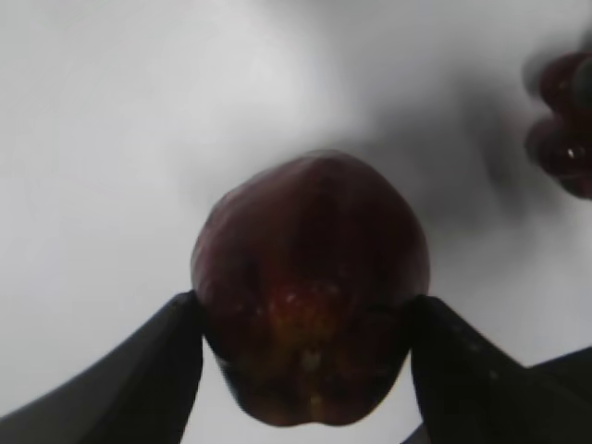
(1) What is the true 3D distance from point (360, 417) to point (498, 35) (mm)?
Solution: 127
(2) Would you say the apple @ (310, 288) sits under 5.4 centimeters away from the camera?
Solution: No.
